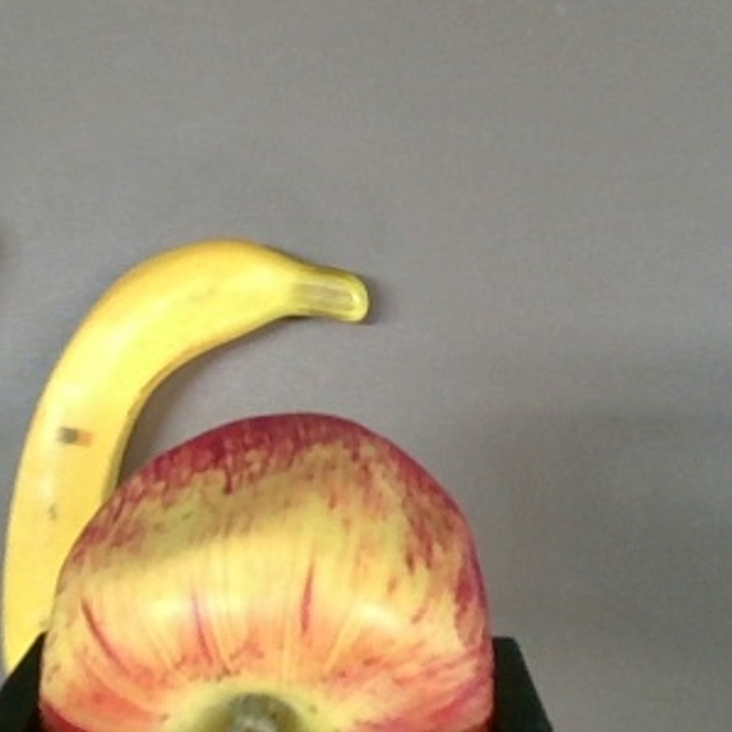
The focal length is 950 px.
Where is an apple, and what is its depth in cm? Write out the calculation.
Position in the image: (265, 669)
Edge pixels: (42, 670), (490, 670)
Apparent size = 490 − 42 = 448 px
Actual size ≈ 5.9 cm
Depth = focal length × actual size / apparent size = 950 × 5.9 / 448 = 12.5 cm
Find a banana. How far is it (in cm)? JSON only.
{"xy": [194, 297], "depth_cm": 31.7}
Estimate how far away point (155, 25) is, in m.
0.357
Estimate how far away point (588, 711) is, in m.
0.336
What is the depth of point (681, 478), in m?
0.335
